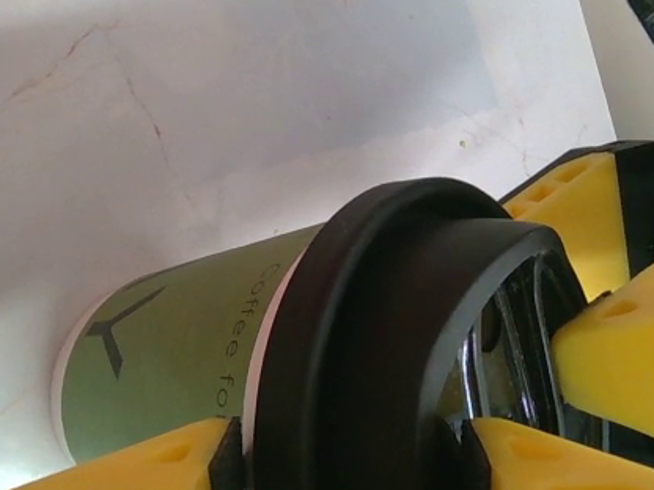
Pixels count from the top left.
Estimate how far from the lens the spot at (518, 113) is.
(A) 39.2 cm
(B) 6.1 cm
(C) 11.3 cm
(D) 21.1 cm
A
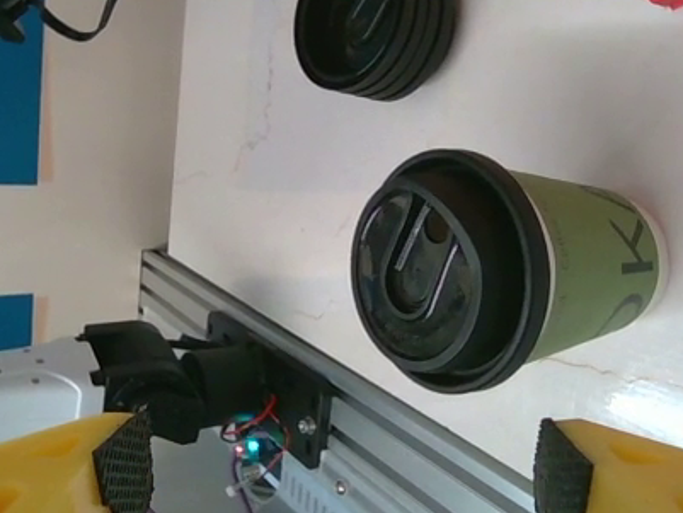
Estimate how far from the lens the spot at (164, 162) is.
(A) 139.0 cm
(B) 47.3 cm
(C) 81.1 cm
C
